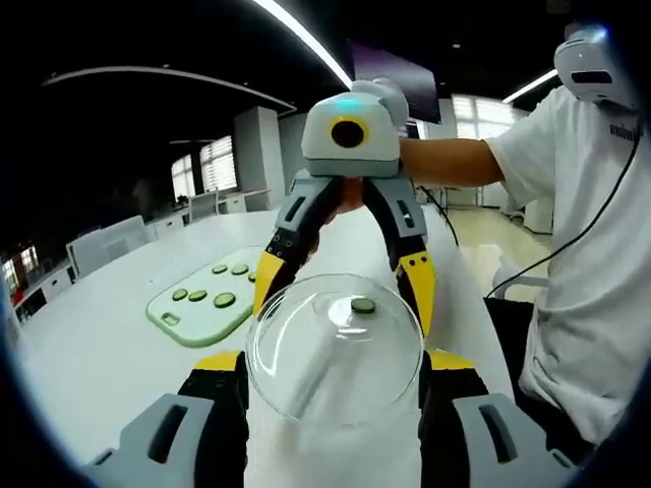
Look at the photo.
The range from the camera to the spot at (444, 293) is 23.4 cm.
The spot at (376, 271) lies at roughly 31.0 cm from the camera.
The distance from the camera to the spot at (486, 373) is 11.6 cm.
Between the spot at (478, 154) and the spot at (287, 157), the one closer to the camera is the spot at (478, 154).
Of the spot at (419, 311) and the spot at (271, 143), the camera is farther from the spot at (271, 143).
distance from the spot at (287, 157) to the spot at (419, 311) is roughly 552.1 cm
